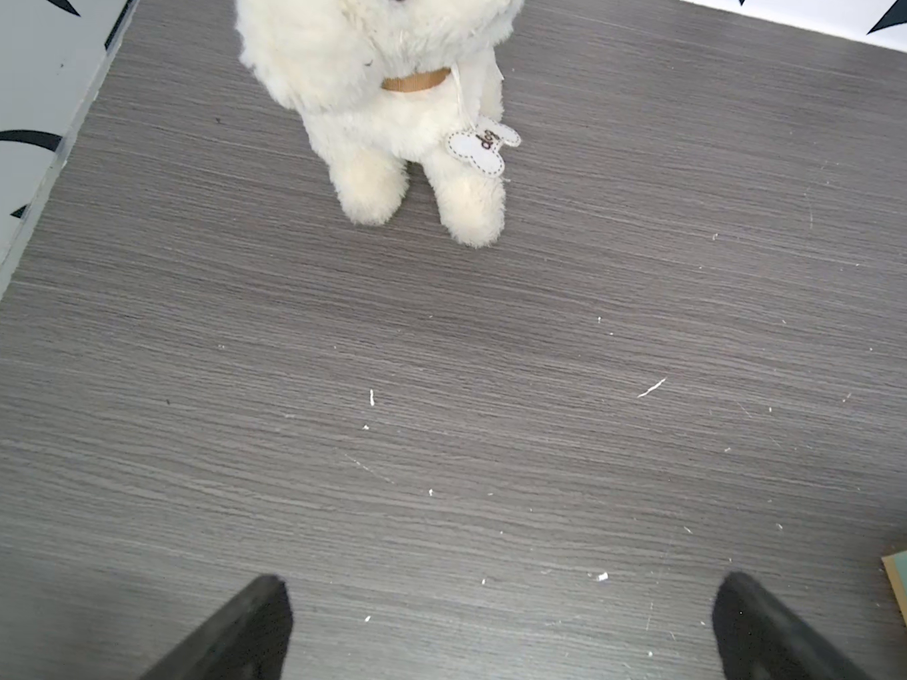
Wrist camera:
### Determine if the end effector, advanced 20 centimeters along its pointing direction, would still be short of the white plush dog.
no

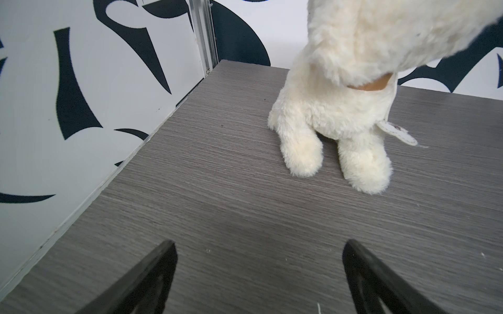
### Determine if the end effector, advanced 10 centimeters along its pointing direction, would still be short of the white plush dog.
no

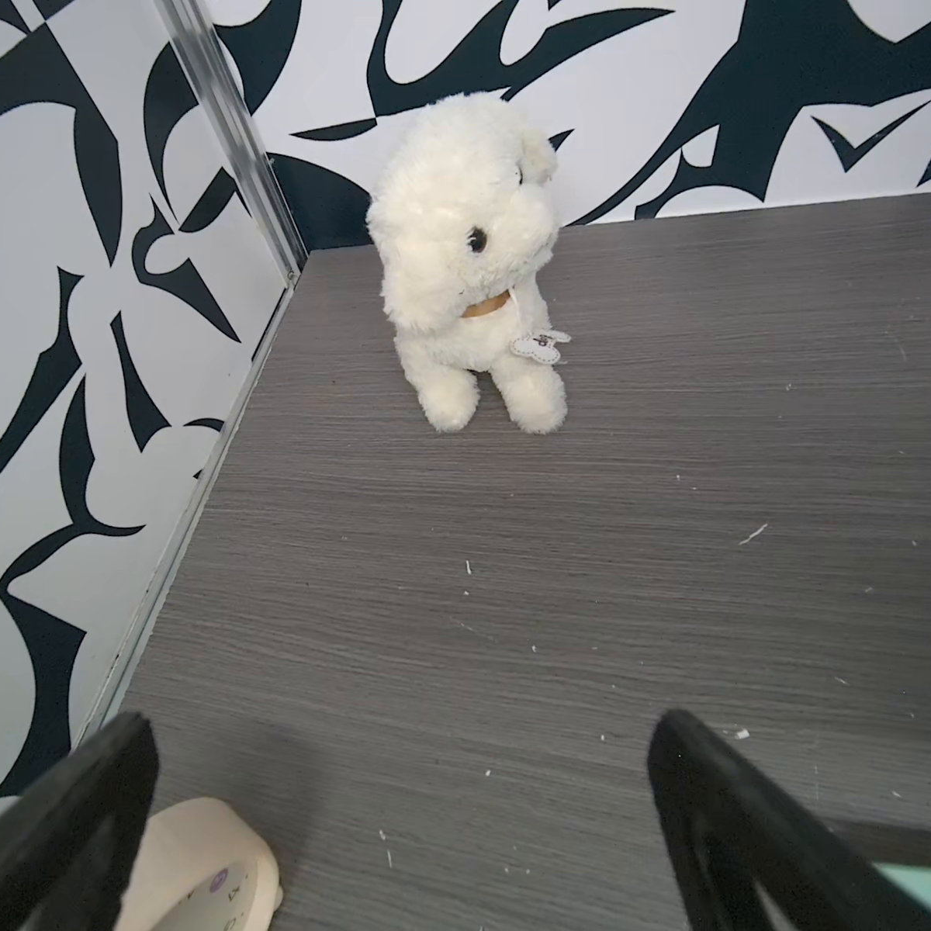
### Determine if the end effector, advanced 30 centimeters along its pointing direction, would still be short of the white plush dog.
no

